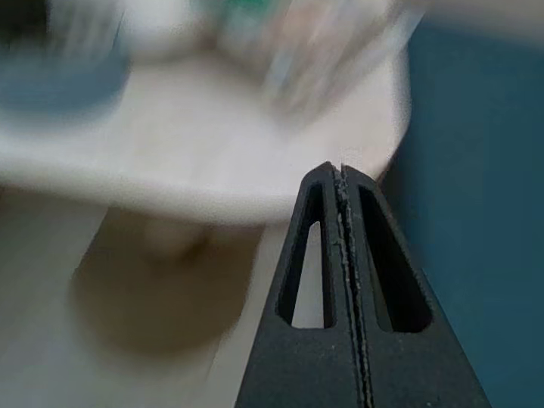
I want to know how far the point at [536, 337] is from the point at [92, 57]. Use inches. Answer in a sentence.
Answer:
The real-world distance between the point at [536, 337] and the point at [92, 57] is approximately 25.4 inches.
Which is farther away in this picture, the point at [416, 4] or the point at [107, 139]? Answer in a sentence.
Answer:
Ranking the point at [416, 4] and the point at [107, 139] by depth, the farther comes out as the point at [416, 4].
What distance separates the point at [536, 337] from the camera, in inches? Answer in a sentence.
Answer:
The picture puts the point at [536, 337] at a depth of 25.8 inches.
